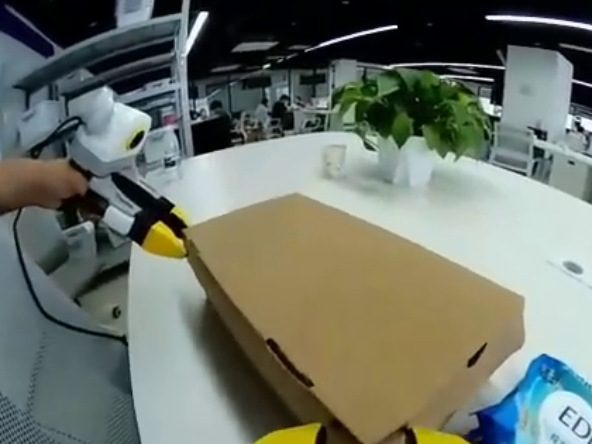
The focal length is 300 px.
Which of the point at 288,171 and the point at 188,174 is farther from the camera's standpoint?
the point at 188,174

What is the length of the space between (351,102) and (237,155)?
2.496ft

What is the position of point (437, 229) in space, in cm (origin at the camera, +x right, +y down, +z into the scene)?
(24.0, 0.6, 47.0)

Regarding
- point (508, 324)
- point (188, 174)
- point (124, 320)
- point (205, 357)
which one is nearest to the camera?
point (508, 324)

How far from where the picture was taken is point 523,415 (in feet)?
0.398

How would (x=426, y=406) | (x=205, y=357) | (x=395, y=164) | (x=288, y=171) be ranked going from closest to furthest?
(x=426, y=406) → (x=205, y=357) → (x=395, y=164) → (x=288, y=171)

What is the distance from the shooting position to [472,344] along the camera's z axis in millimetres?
122

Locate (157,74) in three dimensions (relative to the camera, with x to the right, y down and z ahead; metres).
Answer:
(-1.870, -1.977, 3.235)

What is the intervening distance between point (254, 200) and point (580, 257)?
68.2 centimetres

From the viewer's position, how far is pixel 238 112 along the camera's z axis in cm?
608.9

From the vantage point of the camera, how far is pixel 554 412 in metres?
0.114

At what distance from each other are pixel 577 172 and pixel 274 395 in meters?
3.215

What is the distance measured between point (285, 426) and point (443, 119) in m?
0.646

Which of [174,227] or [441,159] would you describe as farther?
[441,159]

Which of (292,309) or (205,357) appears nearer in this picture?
(292,309)

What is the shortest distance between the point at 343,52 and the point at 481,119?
6.661 m

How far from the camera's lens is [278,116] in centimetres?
618.5

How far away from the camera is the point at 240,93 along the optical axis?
6.416 m

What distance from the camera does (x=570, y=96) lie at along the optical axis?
12.287ft

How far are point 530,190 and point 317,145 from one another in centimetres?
90.9

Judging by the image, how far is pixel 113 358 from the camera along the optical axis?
0.264 meters

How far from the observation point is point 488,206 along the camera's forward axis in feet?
1.855

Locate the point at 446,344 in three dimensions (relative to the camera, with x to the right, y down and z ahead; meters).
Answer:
(0.074, 0.060, 0.125)
